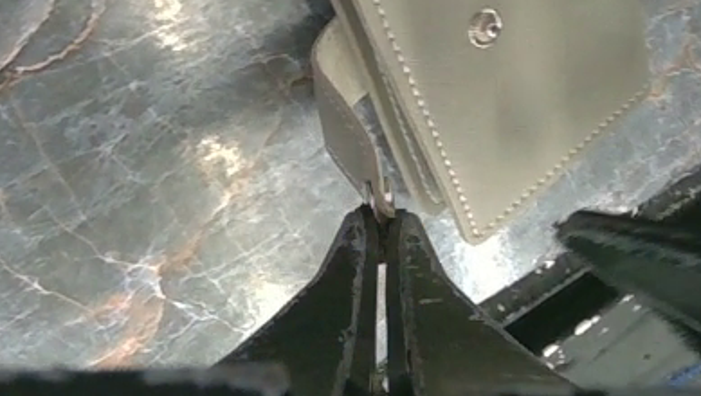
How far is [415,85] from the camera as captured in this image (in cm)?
16.6

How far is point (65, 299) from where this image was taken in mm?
167

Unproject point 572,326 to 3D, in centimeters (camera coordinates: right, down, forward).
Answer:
(7.6, 4.4, 26.6)

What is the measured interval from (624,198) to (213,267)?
141 mm

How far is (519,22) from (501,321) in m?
0.118

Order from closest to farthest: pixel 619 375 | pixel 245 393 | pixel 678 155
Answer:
pixel 245 393, pixel 678 155, pixel 619 375

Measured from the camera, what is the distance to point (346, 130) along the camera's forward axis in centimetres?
16.3

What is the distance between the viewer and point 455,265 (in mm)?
223

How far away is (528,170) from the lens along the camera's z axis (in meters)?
0.196

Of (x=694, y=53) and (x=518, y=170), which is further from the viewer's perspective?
(x=694, y=53)

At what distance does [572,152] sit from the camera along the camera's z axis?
0.204 meters

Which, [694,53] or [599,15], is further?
[694,53]

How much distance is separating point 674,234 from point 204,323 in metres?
0.107

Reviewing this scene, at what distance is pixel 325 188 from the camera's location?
190 millimetres

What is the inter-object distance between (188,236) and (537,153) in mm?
88

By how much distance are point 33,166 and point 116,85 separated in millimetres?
22

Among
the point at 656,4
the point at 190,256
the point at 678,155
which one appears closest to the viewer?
the point at 190,256

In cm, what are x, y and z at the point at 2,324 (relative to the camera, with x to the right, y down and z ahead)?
(-6.9, 2.5, 16.3)

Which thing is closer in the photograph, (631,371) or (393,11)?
(393,11)

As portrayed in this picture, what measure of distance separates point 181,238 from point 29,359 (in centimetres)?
3.9

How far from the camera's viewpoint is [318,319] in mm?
96

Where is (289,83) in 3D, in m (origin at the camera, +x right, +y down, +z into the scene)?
(-0.013, -0.026, 0.173)

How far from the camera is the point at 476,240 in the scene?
0.197m
